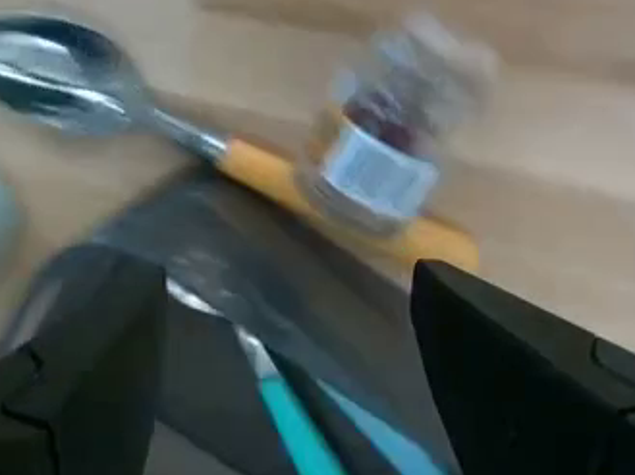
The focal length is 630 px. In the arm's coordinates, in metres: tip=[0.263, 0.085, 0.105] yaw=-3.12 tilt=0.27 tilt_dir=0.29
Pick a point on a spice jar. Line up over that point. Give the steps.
Spice jar: pixel (437, 70)
Where the gripper would land: (351, 143)
Offset right in the picture ≈ 0.022 m
Offset up in the picture ≈ 0.015 m
Picture right, in the arm's axes = (cos(yaw), sin(yaw)) = (cos(-3.12), sin(-3.12)) = (-1.000, -0.022)
Picture up, in the arm's axes = (-sin(yaw), cos(yaw)) = (0.022, -1.000)
Move = offset right * picture right + offset up * picture up = 0.022 * (-1.000, -0.022) + 0.015 * (0.022, -1.000) = (-0.022, -0.015) m
New position = tip + move = (0.263, 0.085) + (-0.022, -0.015) = (0.241, 0.070) m
Length of the move = sqrt((-0.022)^2 + (-0.015)^2) = 0.027 m
Lined up before the move (within 0.02 m)? 0.027 >= 0.02, so no
